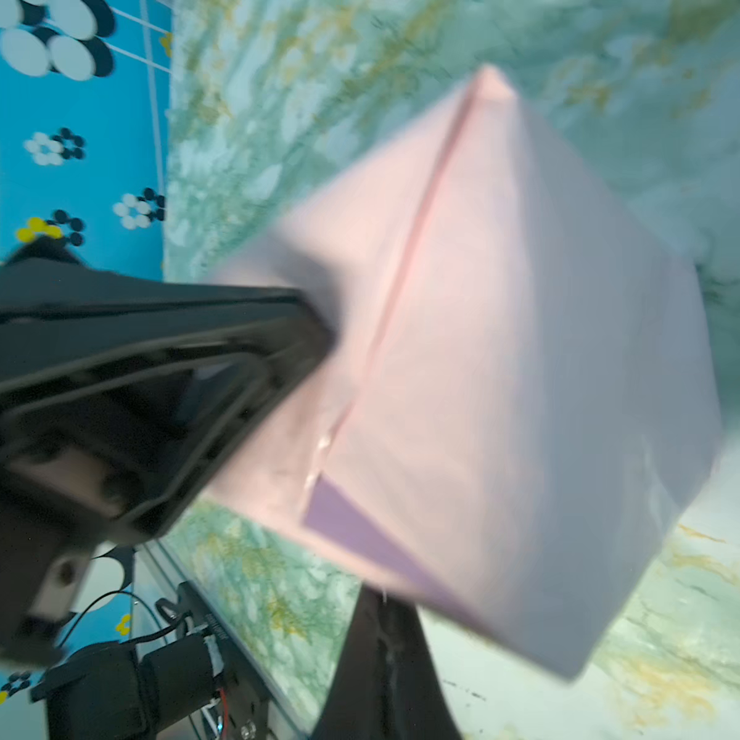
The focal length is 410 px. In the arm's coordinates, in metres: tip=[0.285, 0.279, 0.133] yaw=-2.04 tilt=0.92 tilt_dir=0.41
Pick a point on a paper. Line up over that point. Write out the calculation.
Paper: pixel (508, 279)
Spot straight below the gripper: (574, 495)
Error right in the picture ≈ 0.039 m, after correcting for the viewing angle (in raw pixels, the point is left of the landing spot)
Error up in the picture ≈ 0.059 m
Picture right, in the arm's axes = (cos(yaw), sin(yaw)) = (cos(-2.04), sin(-2.04)) = (-0.452, -0.892)
Picture up, in the arm's axes = (-sin(yaw), cos(yaw)) = (0.892, -0.452)
Move = error right × picture right + error up × picture up = 0.039 × (-0.452, -0.892) + 0.059 × (0.892, -0.452) = (0.035, -0.061) m
Goal = tip + move = (0.285, 0.279) + (0.035, -0.061) = (0.320, 0.218) m
Distance to move = √(0.035² + (-0.061)²) = 0.070 m
Lined up before the move (within 0.02 m)? 0.070 ≥ 0.02, so no
